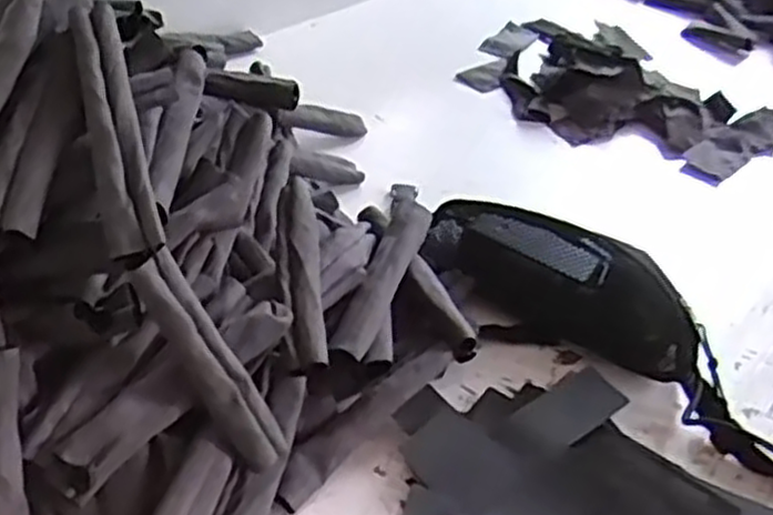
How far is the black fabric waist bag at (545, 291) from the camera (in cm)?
75.9
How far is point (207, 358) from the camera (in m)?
0.530
